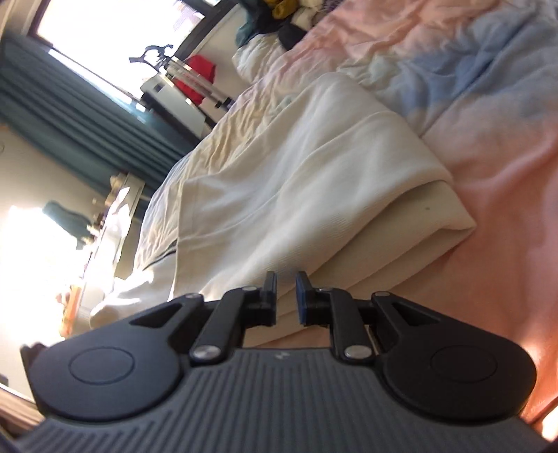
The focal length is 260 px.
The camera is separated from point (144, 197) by 1.737 meters.
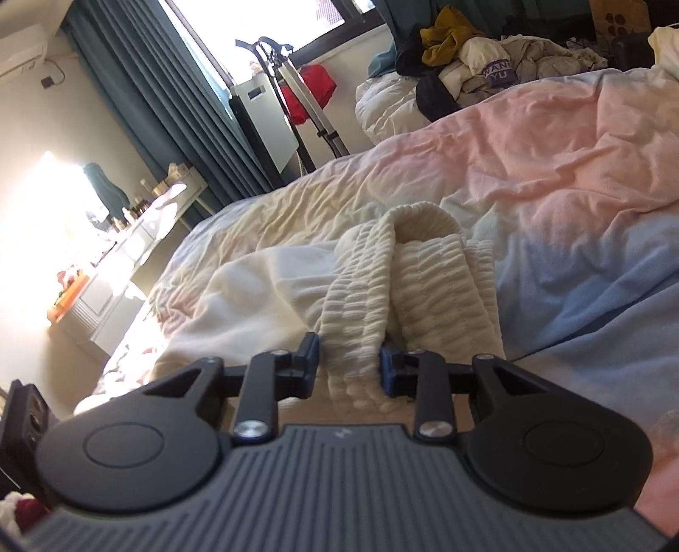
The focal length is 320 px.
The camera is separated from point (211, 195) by 1.875 meters.
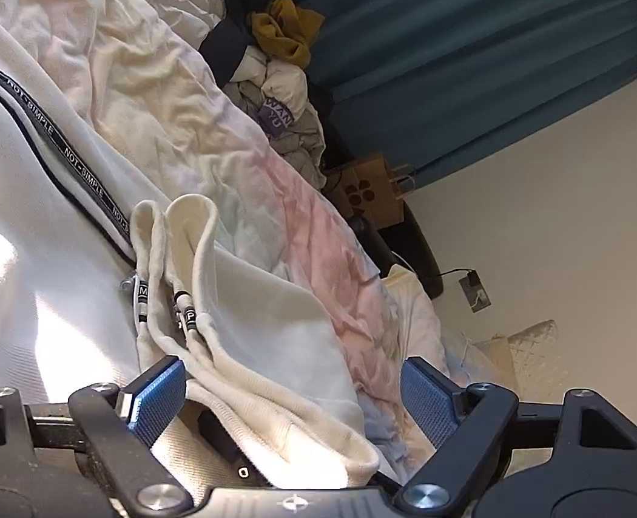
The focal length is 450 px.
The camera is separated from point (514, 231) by 1.915 meters.
